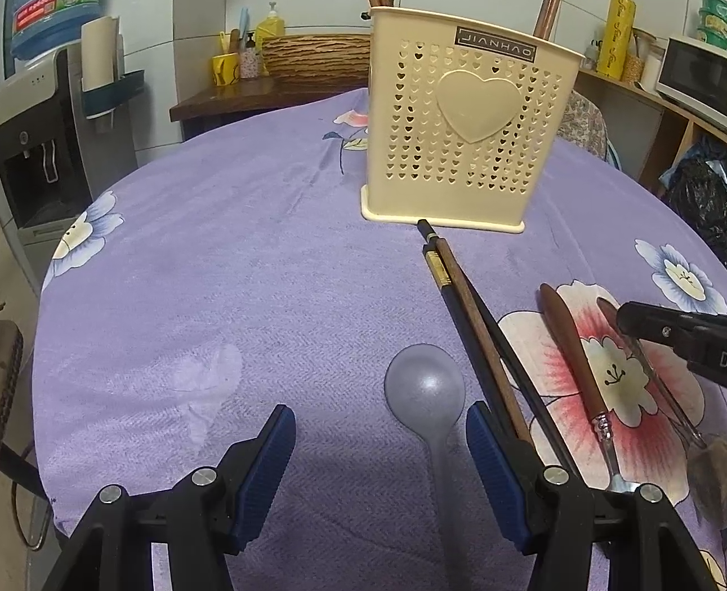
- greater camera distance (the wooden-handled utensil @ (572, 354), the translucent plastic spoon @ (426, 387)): the wooden-handled utensil
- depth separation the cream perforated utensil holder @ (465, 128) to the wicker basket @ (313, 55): 17.9 inches
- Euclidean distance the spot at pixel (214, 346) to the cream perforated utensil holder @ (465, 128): 7.8 inches
